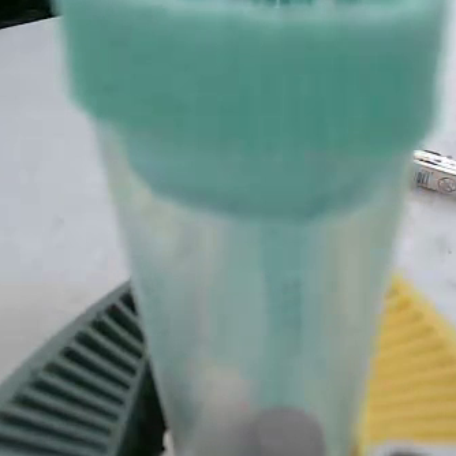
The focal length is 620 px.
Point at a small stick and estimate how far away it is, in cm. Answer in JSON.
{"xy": [448, 175], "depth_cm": 31.9}
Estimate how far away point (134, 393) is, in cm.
9.1
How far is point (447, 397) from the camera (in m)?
0.088
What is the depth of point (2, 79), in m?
0.404
